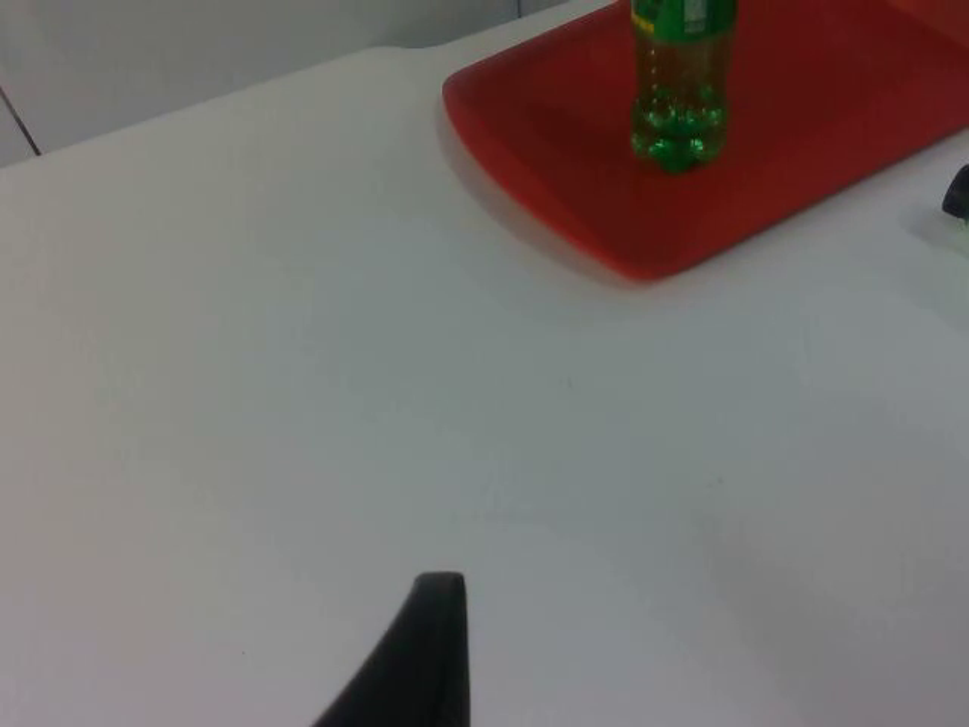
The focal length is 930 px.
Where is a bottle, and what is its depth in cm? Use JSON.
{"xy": [685, 37], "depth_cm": 52.6}
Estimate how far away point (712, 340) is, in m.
0.52
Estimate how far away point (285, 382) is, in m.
0.53
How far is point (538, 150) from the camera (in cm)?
62.8
